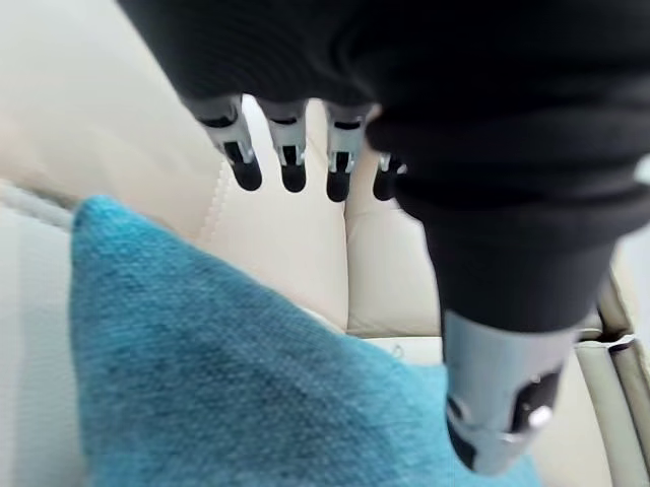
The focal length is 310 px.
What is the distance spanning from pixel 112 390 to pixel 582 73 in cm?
15.6

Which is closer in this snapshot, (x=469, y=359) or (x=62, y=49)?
(x=469, y=359)

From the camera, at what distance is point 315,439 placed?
0.331 ft

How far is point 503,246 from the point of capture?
0.05m

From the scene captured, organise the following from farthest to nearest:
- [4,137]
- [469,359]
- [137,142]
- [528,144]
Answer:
[137,142] → [4,137] → [469,359] → [528,144]

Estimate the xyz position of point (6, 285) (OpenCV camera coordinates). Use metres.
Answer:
(-0.089, 0.009, 0.082)

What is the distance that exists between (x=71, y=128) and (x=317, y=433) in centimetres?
13.5

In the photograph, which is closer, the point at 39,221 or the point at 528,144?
the point at 528,144

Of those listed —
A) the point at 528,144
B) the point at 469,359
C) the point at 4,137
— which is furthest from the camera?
the point at 4,137

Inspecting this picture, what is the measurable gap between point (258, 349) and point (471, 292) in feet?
0.29

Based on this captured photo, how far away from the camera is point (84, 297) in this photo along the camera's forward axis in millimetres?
125

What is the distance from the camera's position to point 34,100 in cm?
9.8

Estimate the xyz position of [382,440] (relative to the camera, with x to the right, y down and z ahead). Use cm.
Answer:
(1.6, 6.2, 10.1)

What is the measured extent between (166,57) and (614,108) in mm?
77

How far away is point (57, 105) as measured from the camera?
4.08 inches

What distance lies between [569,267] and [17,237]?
0.13m

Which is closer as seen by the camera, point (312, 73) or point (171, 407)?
point (312, 73)

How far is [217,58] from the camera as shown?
0.197 ft

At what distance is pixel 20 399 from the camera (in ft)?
0.26

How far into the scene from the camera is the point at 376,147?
0.201 ft

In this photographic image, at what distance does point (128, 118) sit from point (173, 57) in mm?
80

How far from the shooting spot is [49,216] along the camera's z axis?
94 mm

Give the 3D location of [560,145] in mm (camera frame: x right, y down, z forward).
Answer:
(29, -14, 39)
